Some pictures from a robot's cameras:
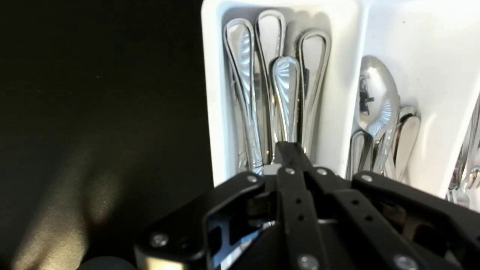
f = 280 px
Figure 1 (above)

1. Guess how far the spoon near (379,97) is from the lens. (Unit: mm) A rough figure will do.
223 millimeters
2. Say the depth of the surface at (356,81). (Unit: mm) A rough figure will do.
198 millimeters
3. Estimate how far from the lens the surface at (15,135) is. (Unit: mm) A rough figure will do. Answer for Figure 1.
222 millimeters
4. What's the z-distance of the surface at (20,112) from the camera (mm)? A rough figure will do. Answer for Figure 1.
215 millimeters
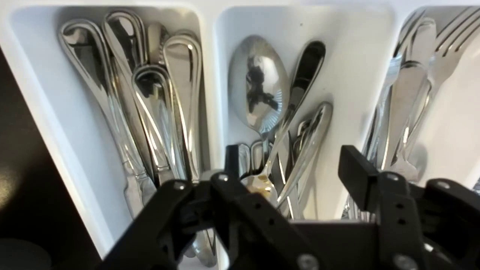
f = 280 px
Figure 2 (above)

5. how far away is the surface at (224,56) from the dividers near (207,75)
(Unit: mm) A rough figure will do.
17 millimeters
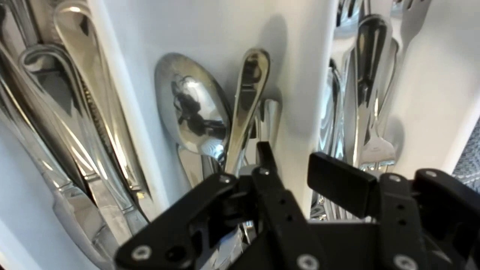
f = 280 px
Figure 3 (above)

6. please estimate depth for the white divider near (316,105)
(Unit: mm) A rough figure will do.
150 millimeters
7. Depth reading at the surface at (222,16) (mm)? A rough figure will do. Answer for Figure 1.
176 millimeters
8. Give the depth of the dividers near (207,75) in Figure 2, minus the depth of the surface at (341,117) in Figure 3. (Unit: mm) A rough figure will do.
-30 millimeters
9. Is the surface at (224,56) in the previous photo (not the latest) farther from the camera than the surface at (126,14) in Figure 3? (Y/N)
Y
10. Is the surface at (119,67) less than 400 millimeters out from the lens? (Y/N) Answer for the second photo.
Y
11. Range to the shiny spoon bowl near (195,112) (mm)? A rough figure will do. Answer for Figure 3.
162 millimeters
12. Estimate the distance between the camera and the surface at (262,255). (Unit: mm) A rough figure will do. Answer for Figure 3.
82 millimeters
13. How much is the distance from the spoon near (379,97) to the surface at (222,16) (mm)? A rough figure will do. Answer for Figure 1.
140 millimeters
